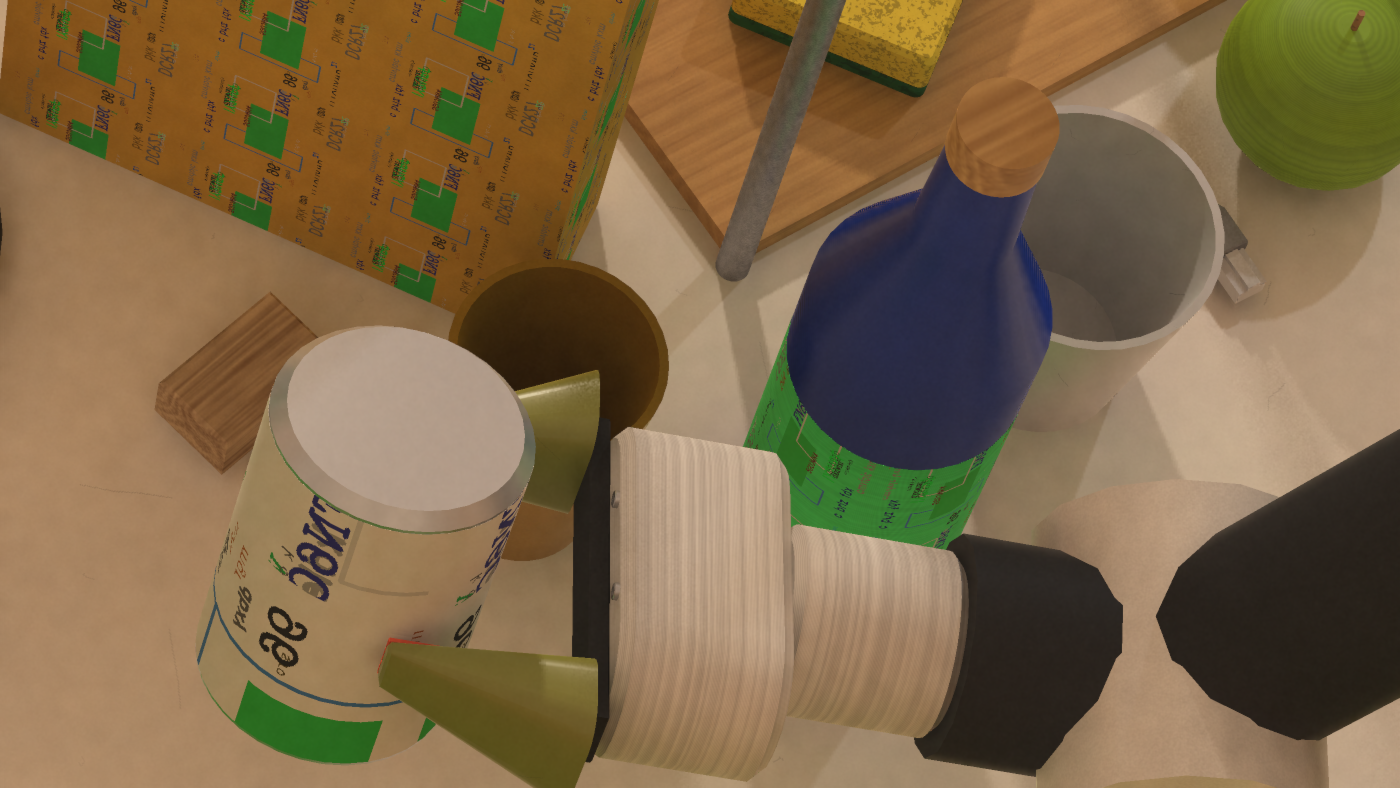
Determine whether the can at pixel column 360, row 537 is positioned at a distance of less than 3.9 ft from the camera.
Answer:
No
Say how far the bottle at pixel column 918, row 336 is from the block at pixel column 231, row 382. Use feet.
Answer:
0.9 ft
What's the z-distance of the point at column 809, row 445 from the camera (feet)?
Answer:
5.7 ft
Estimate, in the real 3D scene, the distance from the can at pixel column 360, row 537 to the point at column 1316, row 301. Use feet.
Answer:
1.8 ft
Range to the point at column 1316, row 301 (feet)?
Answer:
6.3 ft
